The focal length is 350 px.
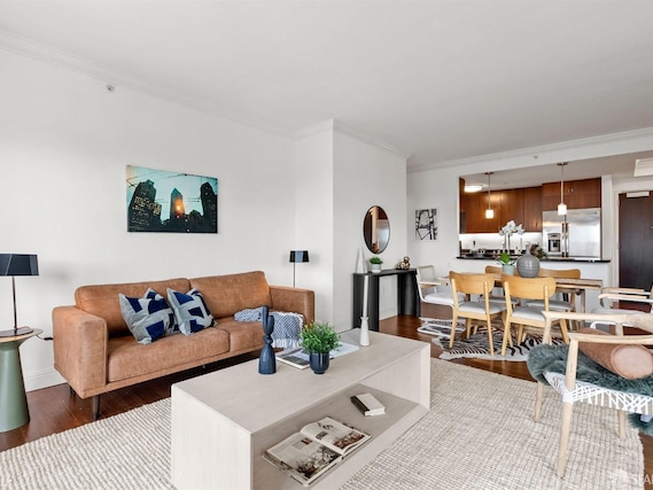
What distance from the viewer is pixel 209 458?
144 cm

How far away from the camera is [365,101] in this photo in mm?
3861

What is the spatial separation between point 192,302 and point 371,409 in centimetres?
182

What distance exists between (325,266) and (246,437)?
11.0 feet

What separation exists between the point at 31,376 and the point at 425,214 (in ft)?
21.1

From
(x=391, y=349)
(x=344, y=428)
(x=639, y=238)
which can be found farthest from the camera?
(x=639, y=238)

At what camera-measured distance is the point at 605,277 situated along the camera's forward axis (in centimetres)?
550

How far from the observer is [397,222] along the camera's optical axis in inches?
230

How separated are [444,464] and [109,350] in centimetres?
227

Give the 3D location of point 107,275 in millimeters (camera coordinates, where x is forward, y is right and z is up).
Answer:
(3126, -2006, -284)

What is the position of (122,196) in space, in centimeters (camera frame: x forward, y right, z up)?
(323, -193, 45)

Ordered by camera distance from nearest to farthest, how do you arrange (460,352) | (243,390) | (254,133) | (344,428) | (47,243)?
1. (243,390)
2. (344,428)
3. (47,243)
4. (460,352)
5. (254,133)

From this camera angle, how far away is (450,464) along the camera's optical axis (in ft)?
5.99

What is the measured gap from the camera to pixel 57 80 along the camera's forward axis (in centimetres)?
287

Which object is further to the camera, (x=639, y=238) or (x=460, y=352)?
(x=639, y=238)

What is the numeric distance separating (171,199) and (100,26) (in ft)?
5.08

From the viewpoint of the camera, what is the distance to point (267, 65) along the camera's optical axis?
307 cm

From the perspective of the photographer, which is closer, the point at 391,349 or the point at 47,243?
the point at 391,349

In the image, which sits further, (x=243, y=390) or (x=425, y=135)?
(x=425, y=135)

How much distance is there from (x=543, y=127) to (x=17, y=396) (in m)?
6.05

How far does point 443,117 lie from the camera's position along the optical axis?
14.2ft

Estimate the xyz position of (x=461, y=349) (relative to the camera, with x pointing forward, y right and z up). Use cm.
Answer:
(376, 146, -113)

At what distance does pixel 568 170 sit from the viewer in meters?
6.25
